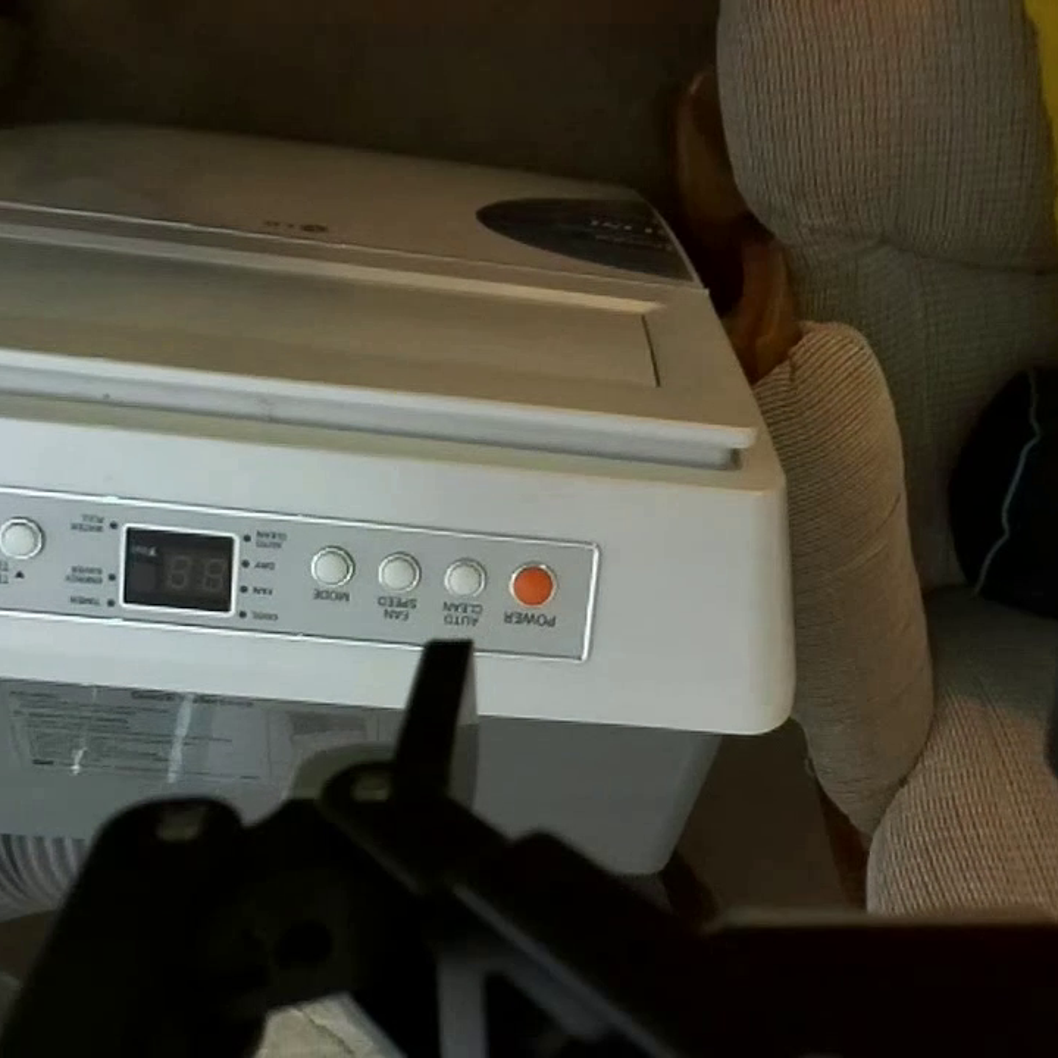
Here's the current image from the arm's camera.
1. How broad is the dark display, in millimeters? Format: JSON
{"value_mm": 40}
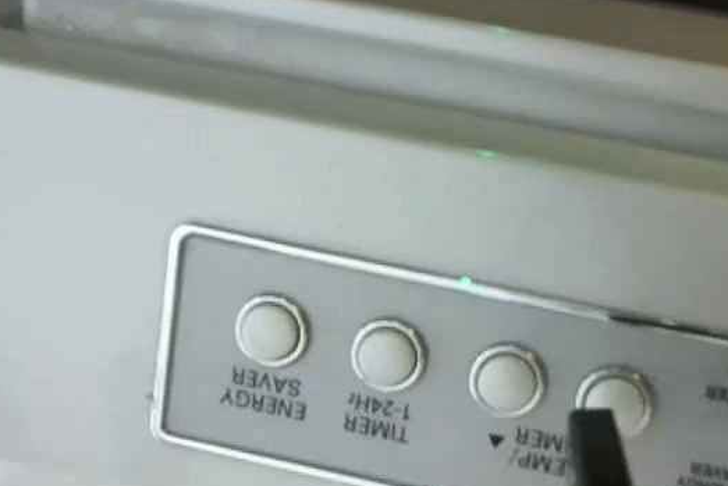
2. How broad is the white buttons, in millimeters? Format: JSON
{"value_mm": 15}
